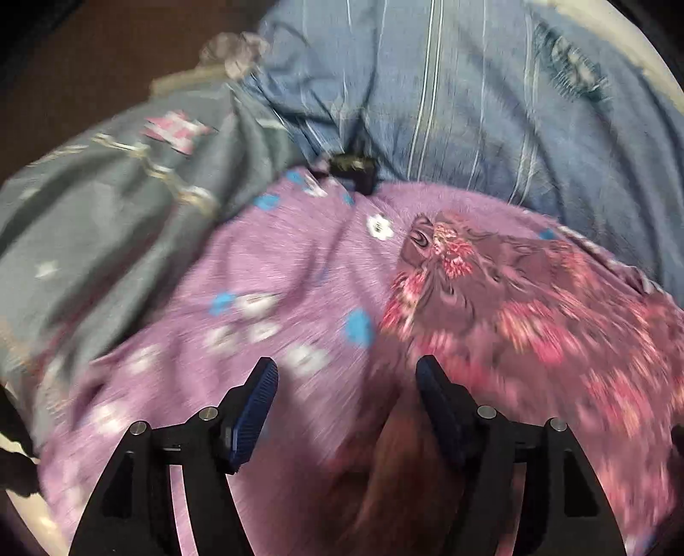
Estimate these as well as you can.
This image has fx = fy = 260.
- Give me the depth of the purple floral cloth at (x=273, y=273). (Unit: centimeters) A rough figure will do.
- 14 centimeters
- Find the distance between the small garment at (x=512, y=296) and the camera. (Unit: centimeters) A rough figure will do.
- 14 centimeters
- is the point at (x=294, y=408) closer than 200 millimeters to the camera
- yes
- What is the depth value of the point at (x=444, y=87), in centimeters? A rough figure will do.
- 21 centimeters
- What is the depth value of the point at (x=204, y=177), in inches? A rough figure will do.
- 7 inches
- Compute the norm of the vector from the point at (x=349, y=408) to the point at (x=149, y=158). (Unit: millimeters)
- 219 millimeters
